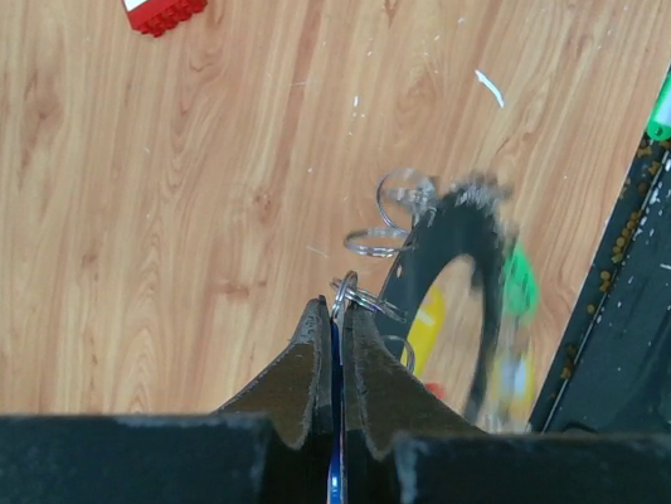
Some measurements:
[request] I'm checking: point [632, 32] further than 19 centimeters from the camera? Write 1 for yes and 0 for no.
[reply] 1
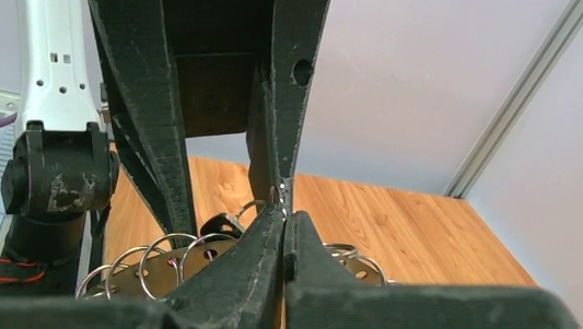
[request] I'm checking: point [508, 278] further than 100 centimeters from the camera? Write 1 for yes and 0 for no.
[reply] 0
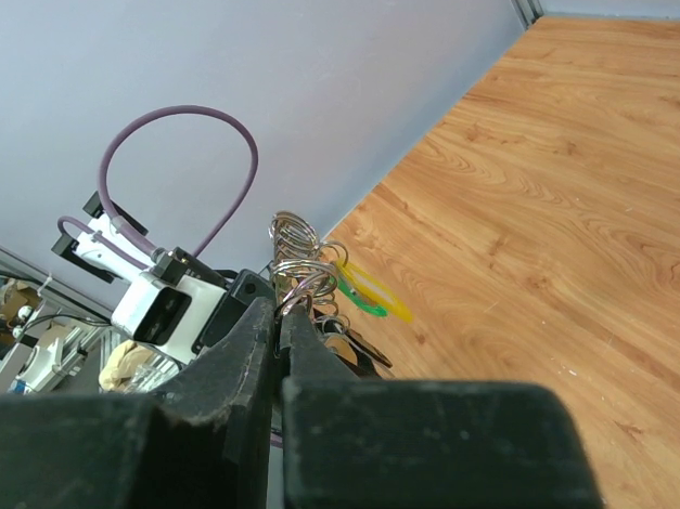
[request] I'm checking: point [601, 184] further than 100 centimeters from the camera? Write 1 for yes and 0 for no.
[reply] 0
